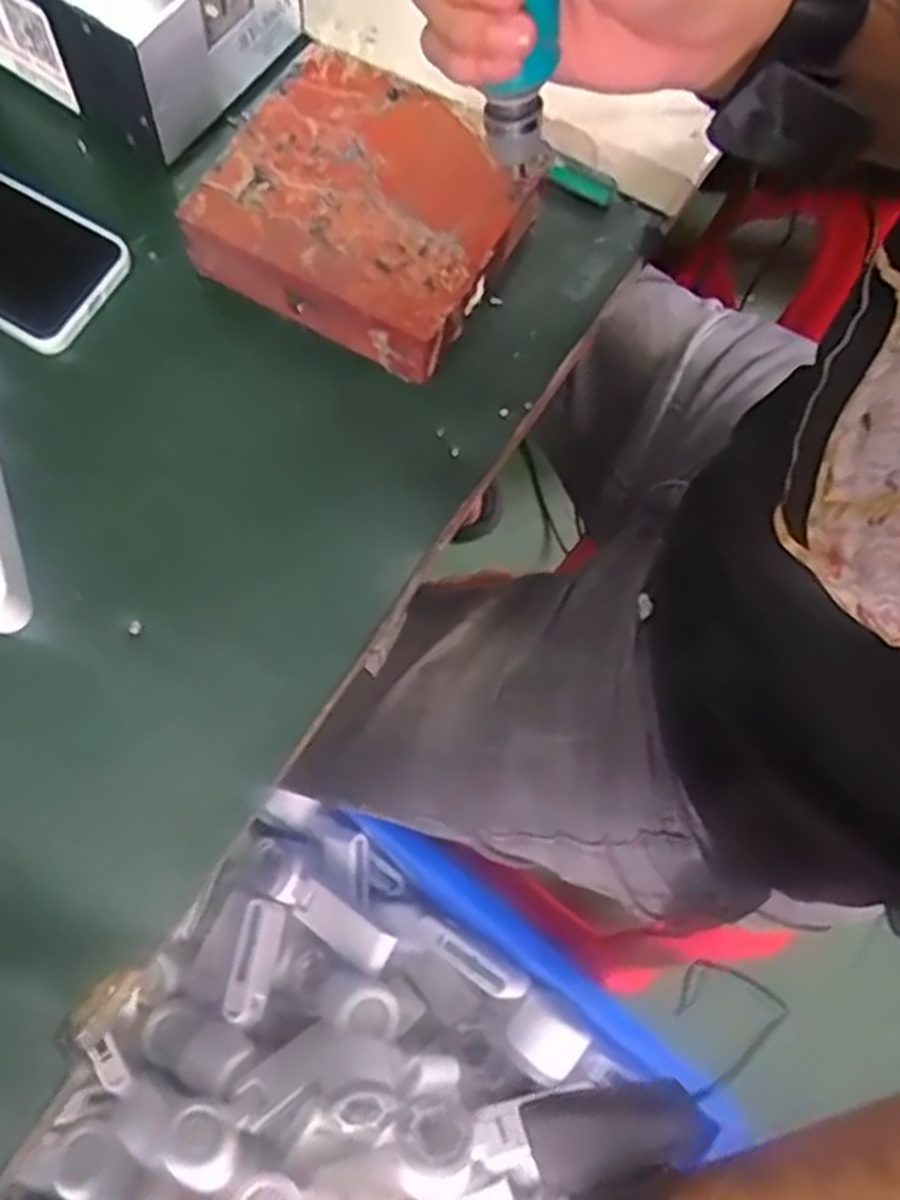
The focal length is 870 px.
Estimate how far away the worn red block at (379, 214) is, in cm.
44.2
